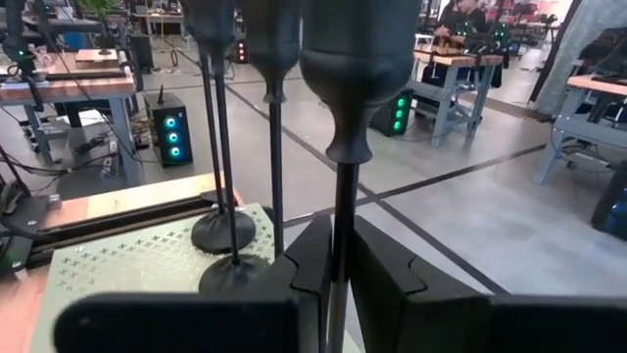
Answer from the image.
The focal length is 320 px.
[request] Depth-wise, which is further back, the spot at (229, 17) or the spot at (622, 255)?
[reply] spot at (622, 255)
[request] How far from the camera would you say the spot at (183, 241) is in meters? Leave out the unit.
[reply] 0.34
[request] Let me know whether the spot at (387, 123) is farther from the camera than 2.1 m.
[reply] yes
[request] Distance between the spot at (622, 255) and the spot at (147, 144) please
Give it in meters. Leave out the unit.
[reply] 3.45
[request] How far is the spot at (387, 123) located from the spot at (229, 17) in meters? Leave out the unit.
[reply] 3.22
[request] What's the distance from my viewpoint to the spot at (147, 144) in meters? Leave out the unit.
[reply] 2.80
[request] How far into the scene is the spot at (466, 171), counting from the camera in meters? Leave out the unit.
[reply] 2.64
